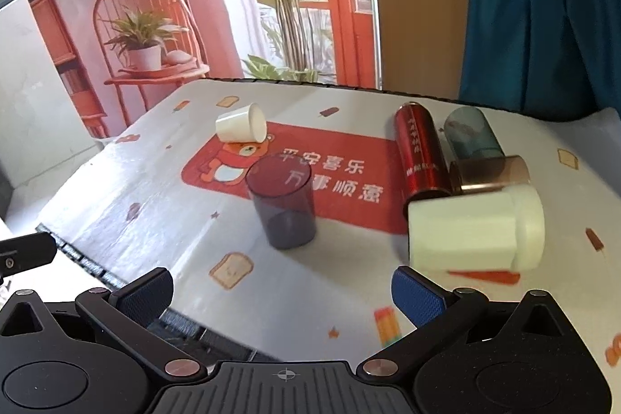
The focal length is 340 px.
> the small white paper cup seen at <241, 123> how wide
I need it in cm. Number only.
5.7
> Q: distance between the dark translucent cup seen at <282, 201> and the table mat seen at <343, 272>, in cm? Number only.
10.2
> Need to know how long the dark translucent cup seen at <282, 201> is before moving on. I need it in cm. Number only.
10.9
> Tell me which of the teal cup seen at <471, 134> and the small white paper cup seen at <241, 123> is more distant from the lens.
small white paper cup
> Looking at this photo, is the brown cup seen at <492, 172> or the big white cup seen at <476, 230> farther from where the picture was taken?
brown cup
> What's the grasp width for the dark translucent cup seen at <282, 201>, in cm? Number only.
6.1
> what is distance of the red bottle seen at <419, 154> to the camera
I need it in cm. Number only.
37.9
> How long would a straight line from the red bottle seen at <419, 154> to the big white cup seen at <476, 230> be, in cm? Number only.
13.3
